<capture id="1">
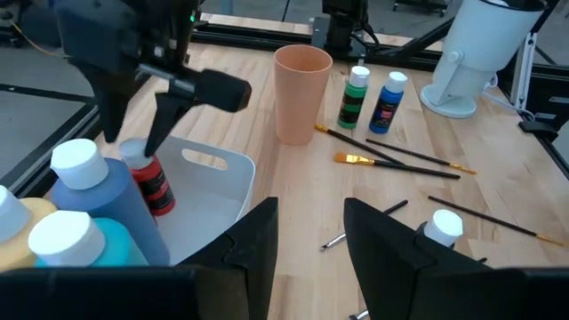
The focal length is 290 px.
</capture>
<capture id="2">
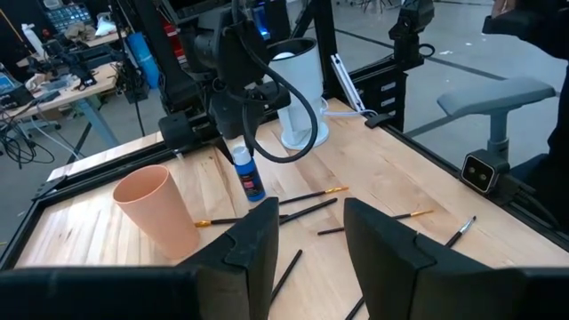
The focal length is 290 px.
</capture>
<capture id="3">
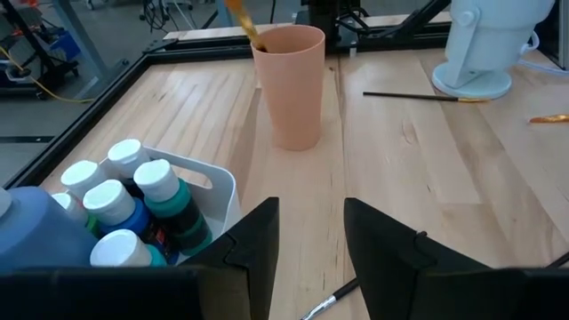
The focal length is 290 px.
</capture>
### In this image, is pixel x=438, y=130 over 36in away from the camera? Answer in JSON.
{"answer": false}

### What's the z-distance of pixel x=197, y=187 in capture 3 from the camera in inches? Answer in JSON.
{"answer_in": 10.5}

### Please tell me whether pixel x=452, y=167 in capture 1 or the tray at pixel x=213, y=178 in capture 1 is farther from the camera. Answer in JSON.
{"answer": "pixel x=452, y=167 in capture 1"}

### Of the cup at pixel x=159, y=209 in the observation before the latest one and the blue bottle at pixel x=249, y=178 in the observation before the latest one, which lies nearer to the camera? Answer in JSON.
{"answer": "cup"}

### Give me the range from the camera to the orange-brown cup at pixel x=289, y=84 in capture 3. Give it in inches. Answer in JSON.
{"answer_in": 11.4}

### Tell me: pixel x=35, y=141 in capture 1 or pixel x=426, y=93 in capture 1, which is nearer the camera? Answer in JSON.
{"answer": "pixel x=426, y=93 in capture 1"}

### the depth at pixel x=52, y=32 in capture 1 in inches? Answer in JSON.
{"answer_in": 8.8}

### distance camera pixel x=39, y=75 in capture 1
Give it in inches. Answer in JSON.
{"answer_in": 80.0}

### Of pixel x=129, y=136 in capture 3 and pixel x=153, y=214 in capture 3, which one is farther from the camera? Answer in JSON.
{"answer": "pixel x=129, y=136 in capture 3"}

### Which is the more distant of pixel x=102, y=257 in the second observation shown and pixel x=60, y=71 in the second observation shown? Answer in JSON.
{"answer": "pixel x=60, y=71 in the second observation shown"}

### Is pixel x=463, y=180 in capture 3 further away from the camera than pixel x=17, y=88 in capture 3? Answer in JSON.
{"answer": false}

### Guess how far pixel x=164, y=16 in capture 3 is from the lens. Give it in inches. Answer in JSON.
{"answer_in": 124.6}

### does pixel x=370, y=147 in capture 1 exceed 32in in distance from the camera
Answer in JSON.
{"answer": false}

